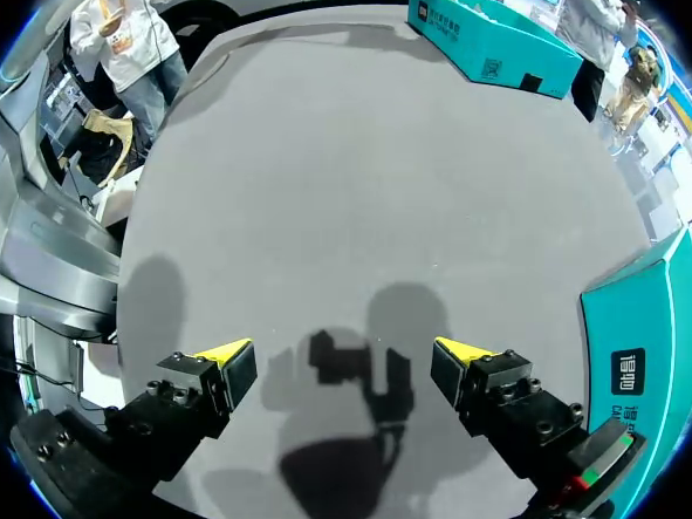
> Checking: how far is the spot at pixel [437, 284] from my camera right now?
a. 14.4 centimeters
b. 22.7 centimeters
b
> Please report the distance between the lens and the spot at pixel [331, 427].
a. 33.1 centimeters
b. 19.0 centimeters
b
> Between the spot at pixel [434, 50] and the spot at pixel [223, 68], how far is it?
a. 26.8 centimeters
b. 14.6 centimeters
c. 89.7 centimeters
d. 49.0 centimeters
d
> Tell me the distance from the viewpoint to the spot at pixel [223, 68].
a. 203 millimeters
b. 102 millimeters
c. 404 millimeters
c
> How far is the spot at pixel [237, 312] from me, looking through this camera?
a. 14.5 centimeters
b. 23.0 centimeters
b
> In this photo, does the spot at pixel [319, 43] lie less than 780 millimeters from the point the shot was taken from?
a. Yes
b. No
a
